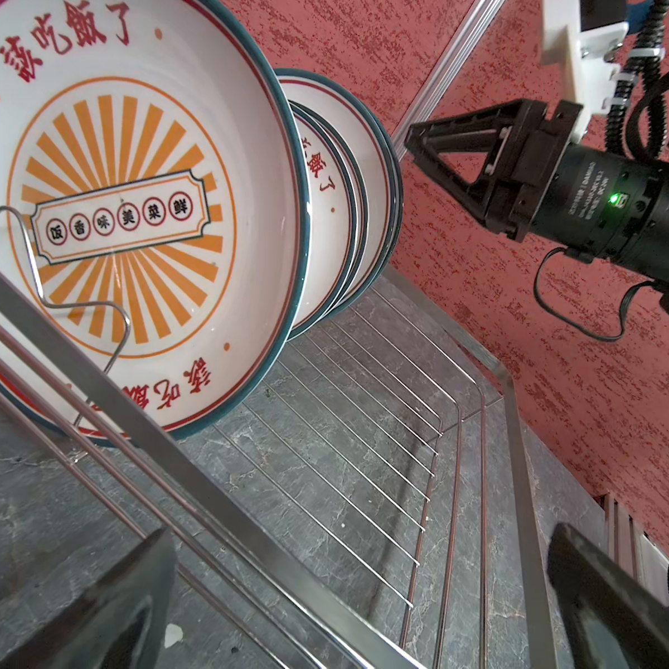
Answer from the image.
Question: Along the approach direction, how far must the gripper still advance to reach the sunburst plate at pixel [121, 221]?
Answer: 13.0 centimetres.

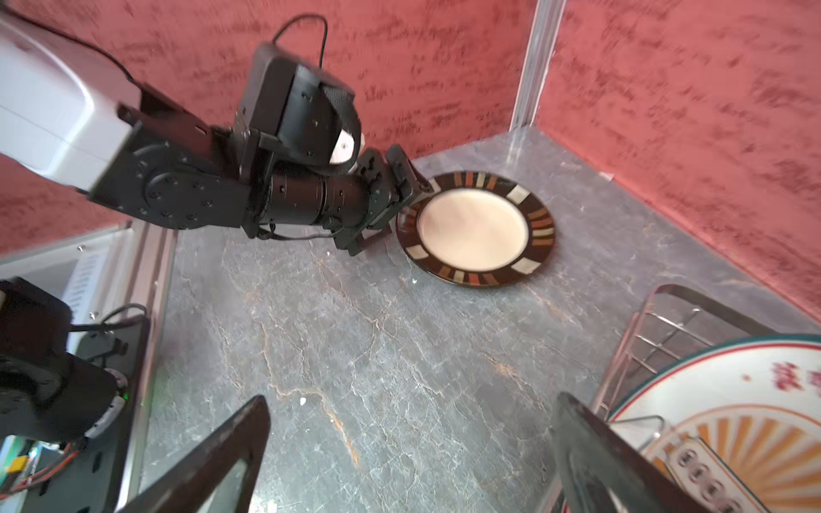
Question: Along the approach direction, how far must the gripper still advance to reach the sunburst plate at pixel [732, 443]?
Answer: 4.1 centimetres.

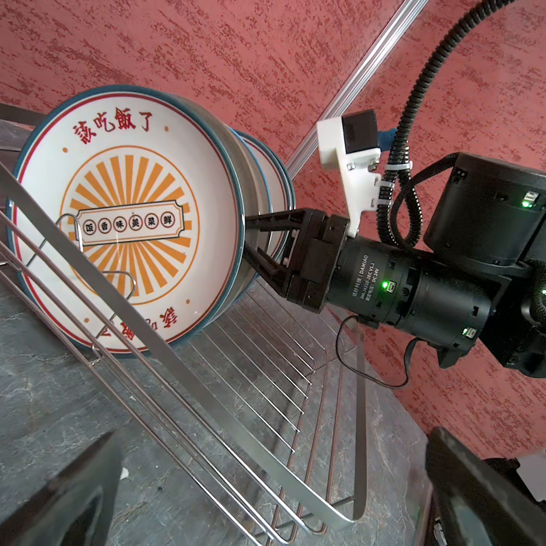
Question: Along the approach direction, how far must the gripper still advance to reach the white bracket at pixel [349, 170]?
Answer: 18.2 centimetres.

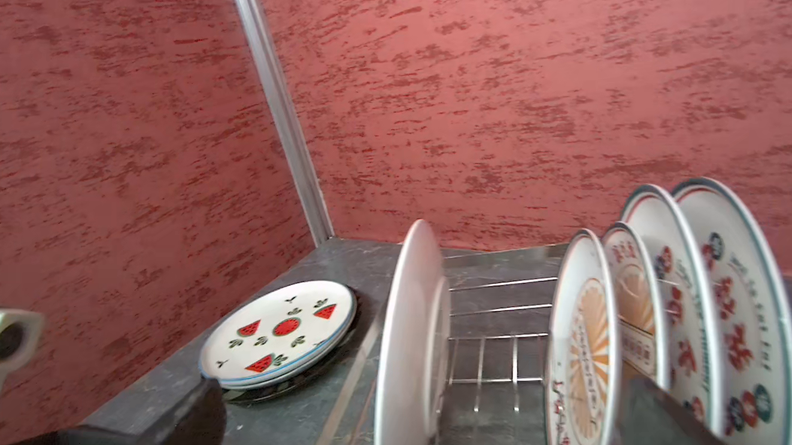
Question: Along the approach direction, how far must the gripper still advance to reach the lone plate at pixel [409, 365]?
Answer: 11.7 centimetres.

